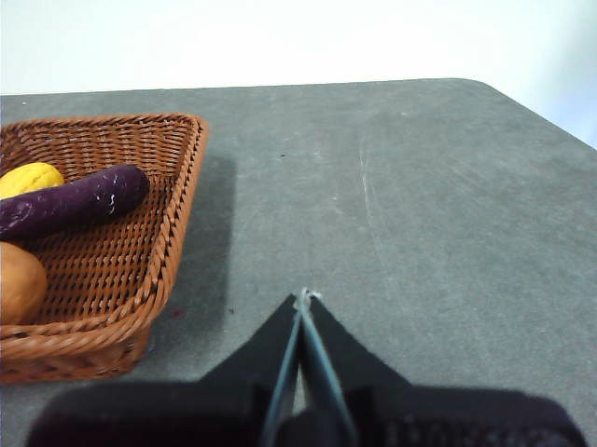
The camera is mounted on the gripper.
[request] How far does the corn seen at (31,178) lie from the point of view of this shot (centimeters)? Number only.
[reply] 33.0
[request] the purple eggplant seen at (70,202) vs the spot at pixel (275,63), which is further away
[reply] spot at pixel (275,63)
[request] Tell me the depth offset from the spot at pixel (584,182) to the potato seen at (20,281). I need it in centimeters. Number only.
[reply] -19.6
